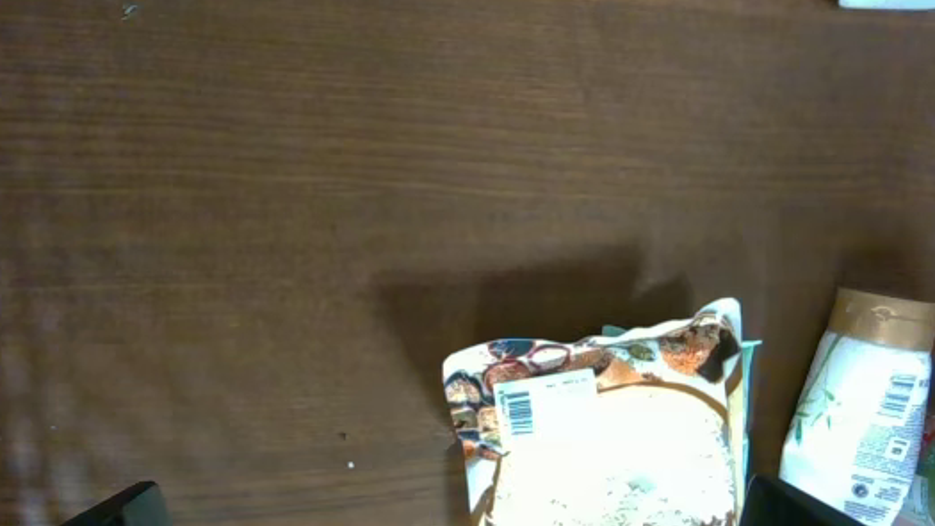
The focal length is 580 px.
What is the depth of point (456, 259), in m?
0.306
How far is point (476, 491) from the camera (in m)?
0.305
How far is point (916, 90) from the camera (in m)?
0.351
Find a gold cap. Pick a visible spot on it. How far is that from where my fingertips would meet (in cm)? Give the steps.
Where the fingertips would meet: pixel (454, 511), depth ≈ 9.5 cm
Gold cap: pixel (878, 320), depth ≈ 30.6 cm
Forward = object depth − fingertip depth = 30.6 − 9.5 = 21.1 cm
Right of the fingertips ≈ 22.5 cm
Down from the fingertips ≈ -2.6 cm
Straight-line distance = √(forward² + right² + down²) = √(21.1² + 22.5² + (-2.6)²) = 31.0 cm
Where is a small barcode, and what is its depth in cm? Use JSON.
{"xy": [519, 403], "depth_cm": 27.9}
